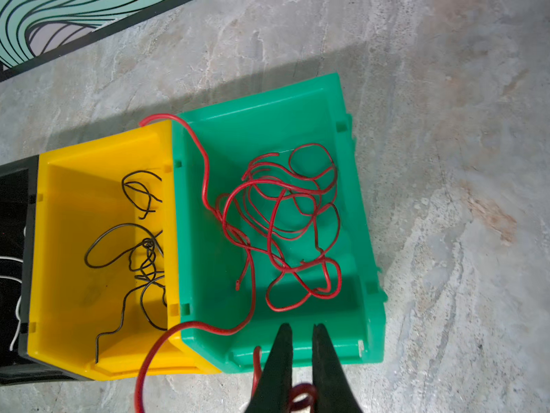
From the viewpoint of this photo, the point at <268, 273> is 215 mm away.
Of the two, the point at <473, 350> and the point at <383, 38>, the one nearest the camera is the point at <473, 350>.
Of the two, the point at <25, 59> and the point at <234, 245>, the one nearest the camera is the point at <234, 245>.
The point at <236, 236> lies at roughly 210 mm from the camera.
